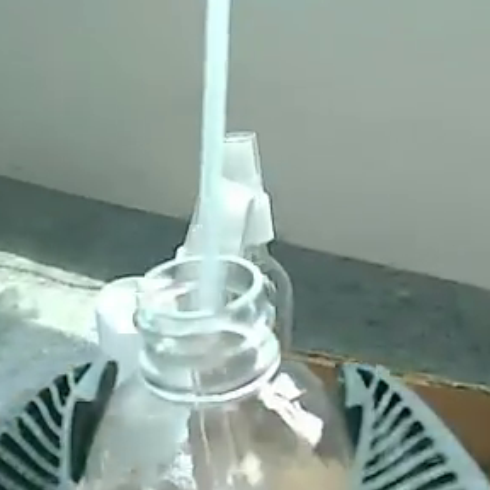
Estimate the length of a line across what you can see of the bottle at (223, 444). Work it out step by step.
Real size ≈ 3.7 cm
Opposite edges: (92, 444), (347, 444)
Size in pixels = 347 − 92 = 255 px
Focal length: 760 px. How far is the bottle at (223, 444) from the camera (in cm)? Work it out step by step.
Depth = focal length × real size / size in pixels = 760 × 3.7 / 255 = 11.0 cm
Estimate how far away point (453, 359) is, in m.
0.41
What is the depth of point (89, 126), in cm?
55.8
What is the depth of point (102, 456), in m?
0.11
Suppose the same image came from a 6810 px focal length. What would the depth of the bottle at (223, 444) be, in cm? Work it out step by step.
Depth = focal length × real size / size in pixels = 6810 × 3.7 / 255 = 98.8 cm
